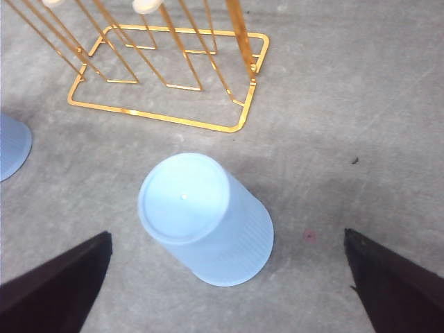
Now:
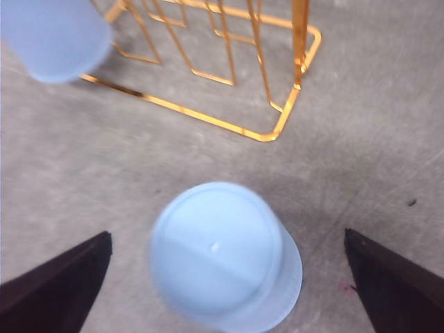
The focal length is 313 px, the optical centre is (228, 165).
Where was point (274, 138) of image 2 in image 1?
[240, 128]
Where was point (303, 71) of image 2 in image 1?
[254, 70]
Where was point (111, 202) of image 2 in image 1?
[113, 201]
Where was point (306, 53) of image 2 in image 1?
[256, 55]
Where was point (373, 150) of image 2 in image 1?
[320, 125]
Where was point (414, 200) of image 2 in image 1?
[356, 158]
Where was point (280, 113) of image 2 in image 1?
[242, 107]
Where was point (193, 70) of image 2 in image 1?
[167, 84]
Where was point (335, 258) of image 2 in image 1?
[298, 214]
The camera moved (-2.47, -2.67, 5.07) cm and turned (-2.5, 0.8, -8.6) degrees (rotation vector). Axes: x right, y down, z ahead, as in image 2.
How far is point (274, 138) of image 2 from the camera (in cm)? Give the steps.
Same point in image 1: (240, 128)
Lens distortion: small
Corrected for the turn = (240, 128) rotated by (2.5, -0.8, 8.6) degrees = (242, 116)
Shift in x = 242 - 274 = -32 px
Pixels from centre = 242 - 228 = 14 px
Depth = (focal length × move right - pixels from centre × move ahead) / shift = (313 × (-2.47) - 14 × 5.07) / (-32) = (-773.11 - 70.98) / (-32) = -844.09 / (-32) = 26.4 cm
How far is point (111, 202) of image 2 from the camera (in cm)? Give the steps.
Same point in image 1: (113, 201)
Lens distortion: small
Corrected for the turn = (113, 201) rotated by (2.5, -0.8, 8.6) degrees = (105, 169)
Shift in y = 169 - 202 = -33 px
Pixels from centre = 169 - 165 = 4 px
Depth = (focal length × move down - pixels from centre × move ahead) / shift = (313 × (-2.67) - 4 × 5.07) / (-33) = (-835.71 - 20.28) / (-33) = -855.99 / (-33) = 25.9 cm
